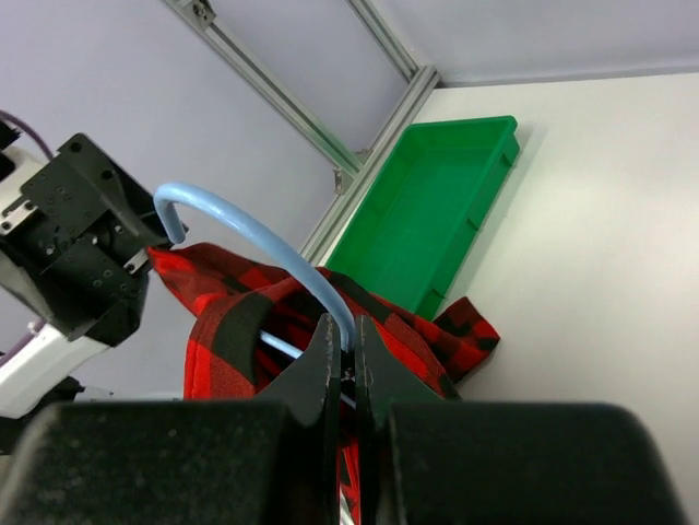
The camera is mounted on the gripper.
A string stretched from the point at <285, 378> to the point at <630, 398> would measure 18.9 inches.
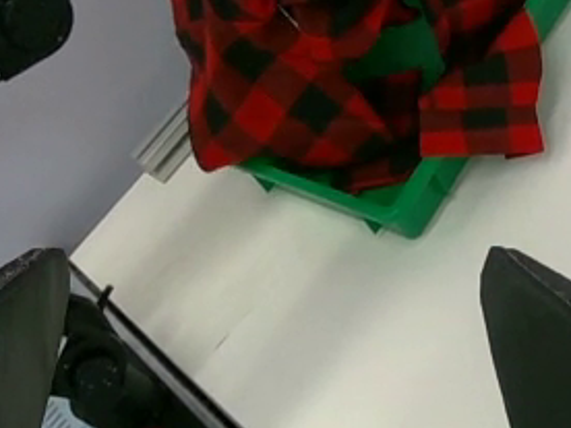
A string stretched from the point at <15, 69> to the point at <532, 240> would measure 16.6 inches.
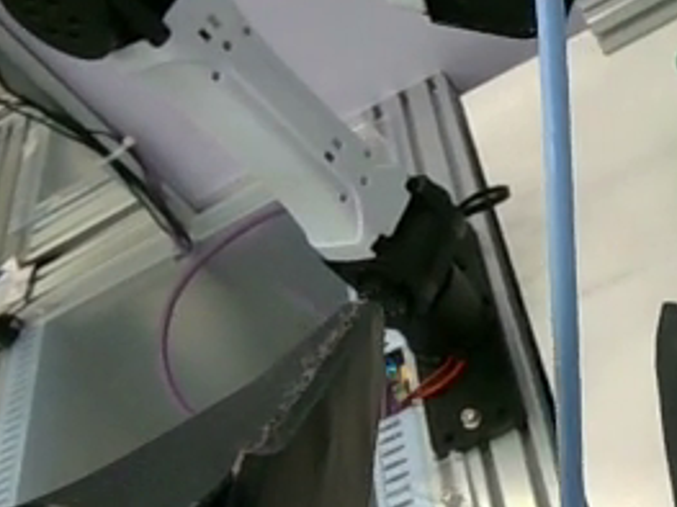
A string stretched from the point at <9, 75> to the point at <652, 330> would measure 23.3 inches.
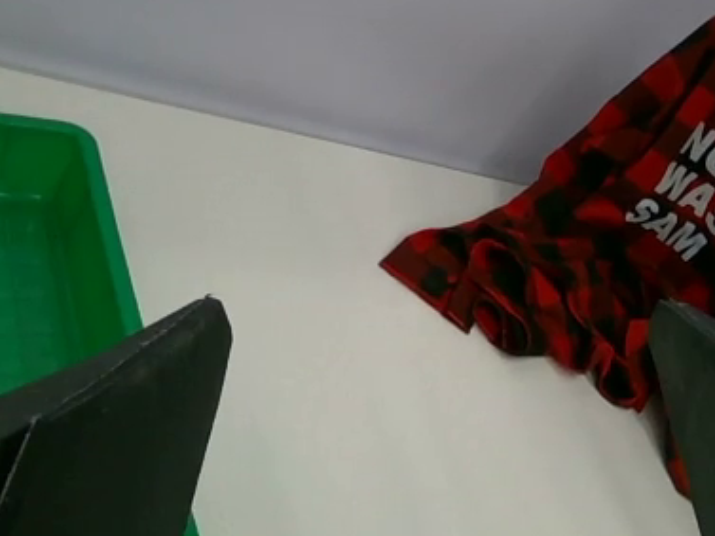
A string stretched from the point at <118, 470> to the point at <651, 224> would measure 28.8 inches.
